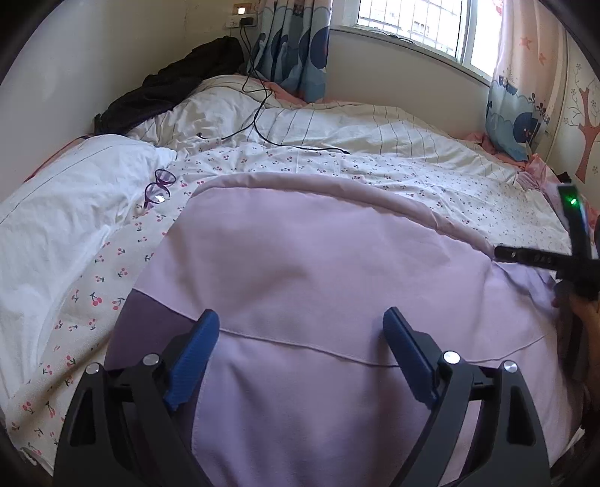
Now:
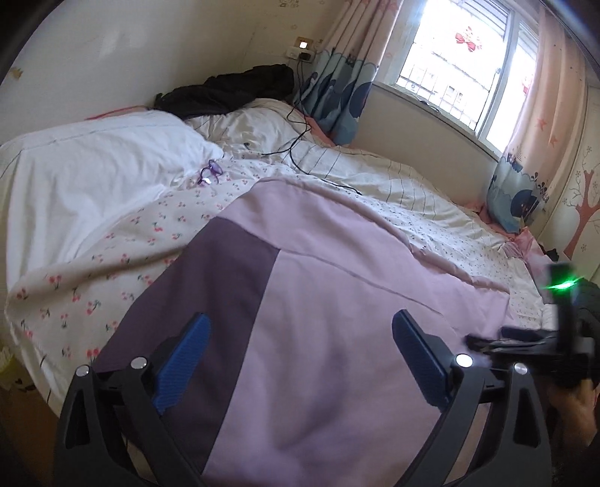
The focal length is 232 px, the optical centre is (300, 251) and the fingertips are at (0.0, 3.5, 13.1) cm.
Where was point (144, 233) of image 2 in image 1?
[84, 313]
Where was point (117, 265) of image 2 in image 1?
[67, 369]
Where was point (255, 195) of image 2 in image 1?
[181, 227]
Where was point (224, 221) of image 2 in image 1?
[141, 295]
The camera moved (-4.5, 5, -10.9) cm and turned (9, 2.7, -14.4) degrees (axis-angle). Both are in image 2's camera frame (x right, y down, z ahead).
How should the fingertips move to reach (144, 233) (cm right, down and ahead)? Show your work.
Match in image 1: (84, 313)
Lens distortion: too large to triangulate
Depth by eye ≈ 24.2 cm
Right of the camera ≈ -19.7 cm
Down from the camera ≈ -2.2 cm
Offset = (right, down, depth) - fingertips = (-19.7, -2.2, 24.2) - (0.0, 3.5, 13.1) = (-19.7, -5.7, 11.1) cm
Between the fingers? no
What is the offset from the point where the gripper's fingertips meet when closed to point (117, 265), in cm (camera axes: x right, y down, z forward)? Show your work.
Match in image 1: (67, 369)
Lens distortion: too large to triangulate
Depth by eye ≈ 19.1 cm
Right of the camera ≈ -19.6 cm
Down from the camera ≈ 1.4 cm
Offset = (right, down, depth) - fingertips = (-19.6, 1.4, 19.1) - (0.0, 3.5, 13.1) = (-19.6, -2.1, 6.0) cm
Between the fingers? no
